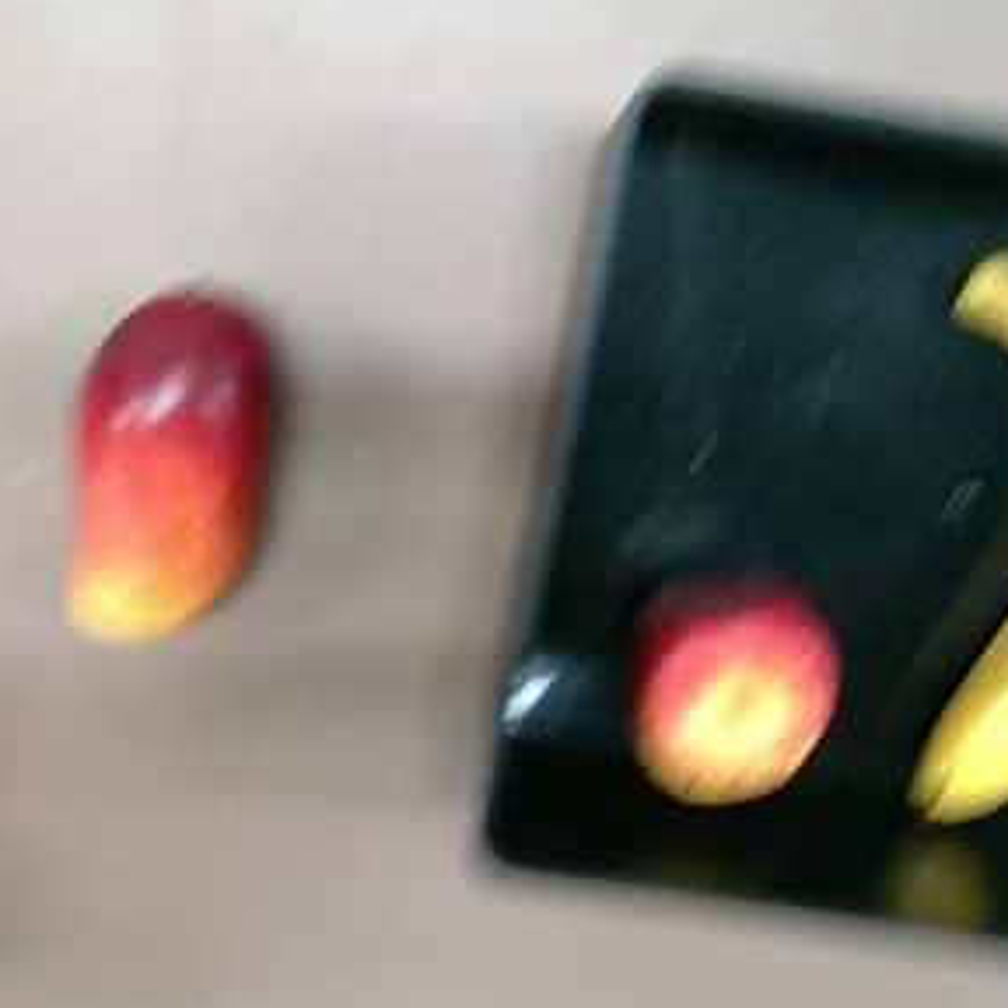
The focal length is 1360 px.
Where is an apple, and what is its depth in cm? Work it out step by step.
Pixel: (733, 705)
Edge pixels: (733, 804), (740, 580)
Span in the image = sqrt((740 - 733)^2 + (804 - 580)^2) = 224 px
Physical span: about 7.8 cm
Distance from the camera = focal length * physical span / span in the image = 1360 * 7.8 / 224 = 47.4 cm
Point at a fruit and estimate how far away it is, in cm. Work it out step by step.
Pixel: (173, 407)
Edge pixels: (165, 631), (180, 295)
Span in the image = sqrt((180 - 165)^2 + (631 - 295)^2) = 336 px
Physical span: about 11.5 cm
Distance from the camera = focal length * physical span / span in the image = 1360 * 11.5 / 336 = 46.5 cm
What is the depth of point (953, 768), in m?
0.50
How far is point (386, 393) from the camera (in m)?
0.48
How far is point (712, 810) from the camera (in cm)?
48.7
